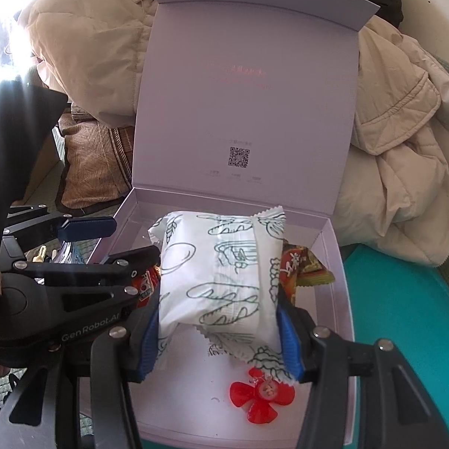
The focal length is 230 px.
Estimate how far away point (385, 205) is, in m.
0.217
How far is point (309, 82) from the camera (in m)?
0.176
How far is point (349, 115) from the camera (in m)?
0.182
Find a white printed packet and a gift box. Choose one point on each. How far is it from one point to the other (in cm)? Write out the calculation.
White printed packet: at (219, 263), depth ≈ 10.3 cm
Gift box: at (248, 89), depth ≈ 18.9 cm
Offset in the image plane ≈ 15.2 cm
Depth offset = 18.9 − 10.3 = 8.6 cm
Distance = √(offset in the image plane² + depth offset²) = √(15.2² + 8.6²) = 17.5 cm
